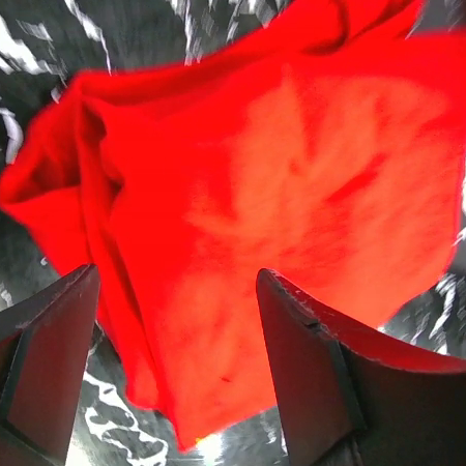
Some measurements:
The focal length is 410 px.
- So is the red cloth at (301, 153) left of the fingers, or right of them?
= right
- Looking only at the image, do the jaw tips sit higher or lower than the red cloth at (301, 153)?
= lower
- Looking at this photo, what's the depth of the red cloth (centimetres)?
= 20.4
